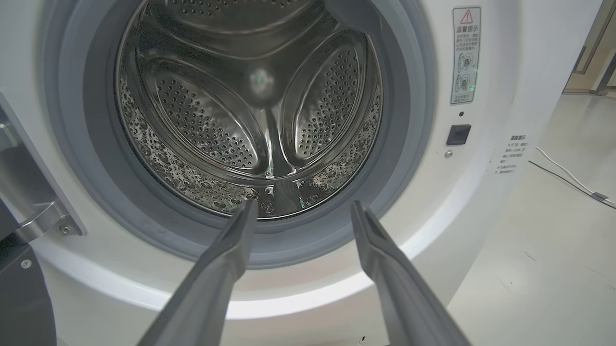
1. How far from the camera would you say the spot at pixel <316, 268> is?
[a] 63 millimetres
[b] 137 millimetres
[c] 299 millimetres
c
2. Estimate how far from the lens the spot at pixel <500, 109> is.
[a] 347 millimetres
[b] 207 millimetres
b
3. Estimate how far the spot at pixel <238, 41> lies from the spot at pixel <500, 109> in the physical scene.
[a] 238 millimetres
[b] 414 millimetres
b
